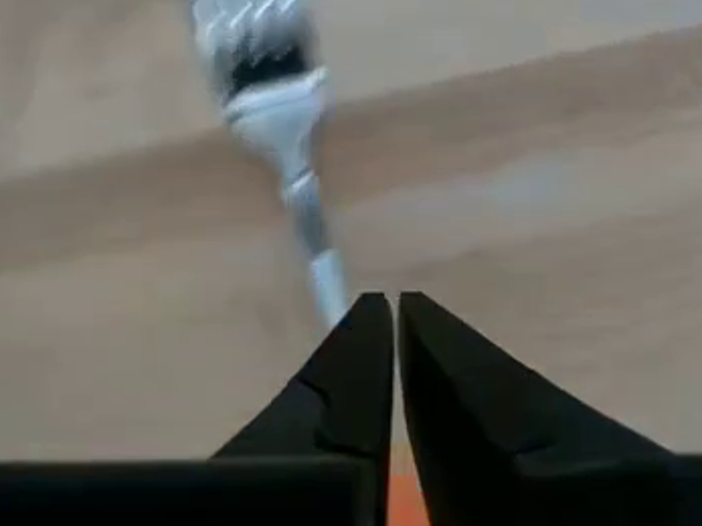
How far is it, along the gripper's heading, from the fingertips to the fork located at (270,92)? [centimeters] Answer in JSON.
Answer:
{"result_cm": 7.5}
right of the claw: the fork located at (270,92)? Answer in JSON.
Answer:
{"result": false}
